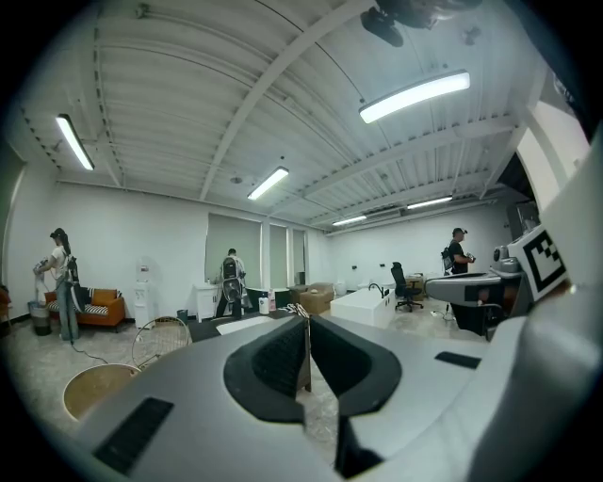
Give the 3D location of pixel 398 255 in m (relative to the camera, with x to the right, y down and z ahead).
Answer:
(3.175, 0.420, 4.296)

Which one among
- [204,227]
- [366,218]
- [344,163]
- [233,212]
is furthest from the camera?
[366,218]

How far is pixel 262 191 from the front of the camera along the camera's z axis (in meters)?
2.452

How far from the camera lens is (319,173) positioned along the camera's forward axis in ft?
8.256

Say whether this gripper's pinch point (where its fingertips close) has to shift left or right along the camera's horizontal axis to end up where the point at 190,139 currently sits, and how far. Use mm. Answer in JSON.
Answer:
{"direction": "left", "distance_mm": 1547}

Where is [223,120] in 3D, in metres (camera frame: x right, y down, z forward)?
(-0.951, -1.452, 1.237)

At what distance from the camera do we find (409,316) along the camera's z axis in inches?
90.18

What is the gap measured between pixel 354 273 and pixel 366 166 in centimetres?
414.1

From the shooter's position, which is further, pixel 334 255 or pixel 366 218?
pixel 334 255

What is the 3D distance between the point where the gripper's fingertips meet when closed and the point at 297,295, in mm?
3797

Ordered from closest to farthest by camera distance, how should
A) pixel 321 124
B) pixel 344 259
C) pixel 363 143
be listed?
pixel 321 124 → pixel 363 143 → pixel 344 259

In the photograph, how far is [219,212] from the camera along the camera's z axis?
3.226m

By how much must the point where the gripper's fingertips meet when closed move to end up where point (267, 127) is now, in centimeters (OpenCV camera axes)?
(-46.7, -149.1, 133.6)

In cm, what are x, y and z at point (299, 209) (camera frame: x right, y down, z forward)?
(-15.1, -102.3, 422.0)

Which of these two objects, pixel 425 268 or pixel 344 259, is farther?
pixel 344 259

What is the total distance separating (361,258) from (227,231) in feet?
15.035

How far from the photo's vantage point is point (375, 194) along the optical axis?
10.856ft

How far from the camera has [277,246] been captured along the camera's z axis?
14.558ft

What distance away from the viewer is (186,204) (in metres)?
2.642

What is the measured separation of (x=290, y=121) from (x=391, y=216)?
13.375ft

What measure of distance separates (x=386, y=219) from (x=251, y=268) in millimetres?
4494

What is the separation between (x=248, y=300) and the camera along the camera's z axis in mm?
3269

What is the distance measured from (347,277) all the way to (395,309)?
8.725 feet

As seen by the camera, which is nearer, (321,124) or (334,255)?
(321,124)

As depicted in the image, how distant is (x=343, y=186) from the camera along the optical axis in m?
2.976

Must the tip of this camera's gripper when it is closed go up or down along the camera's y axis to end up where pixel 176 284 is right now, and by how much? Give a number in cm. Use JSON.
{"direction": "down", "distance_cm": 81.3}

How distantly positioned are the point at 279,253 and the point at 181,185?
3189 millimetres
